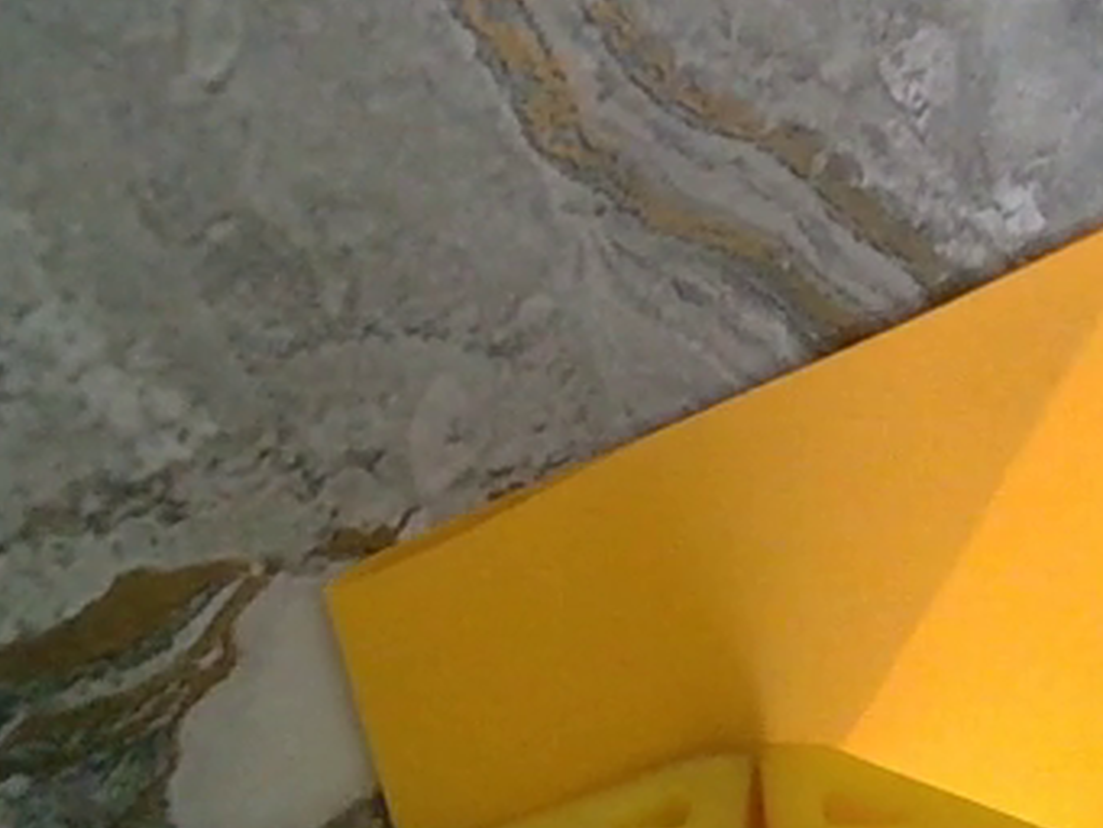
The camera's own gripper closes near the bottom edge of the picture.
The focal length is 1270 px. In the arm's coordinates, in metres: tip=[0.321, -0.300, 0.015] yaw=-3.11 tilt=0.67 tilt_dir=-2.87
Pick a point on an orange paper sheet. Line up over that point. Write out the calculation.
Orange paper sheet: at (978, 551)
Spot straight below the gripper: (738, 809)
Error right in the image ~ 0.023 m
Error up in the image ~ 0.014 m
Image right, in the arm's axes = (cos(yaw), sin(yaw)) = (cos(-3.11), sin(-3.11)) = (-1.000, -0.032)
Image up, in the arm's axes = (-sin(yaw), cos(yaw)) = (0.032, -1.000)
Move = error right * image right + error up * image up = 0.023 * (-1.000, -0.032) + 0.014 * (0.032, -1.000) = (-0.023, -0.015) m
New position = tip + move = (0.321, -0.300) + (-0.023, -0.015) = (0.298, -0.315) m
Distance to move = sqrt((-0.023)**2 + (-0.015)**2) = 0.027 m
Lined up before moving (within 0.02 m)? 0.027 >= 0.02, so no
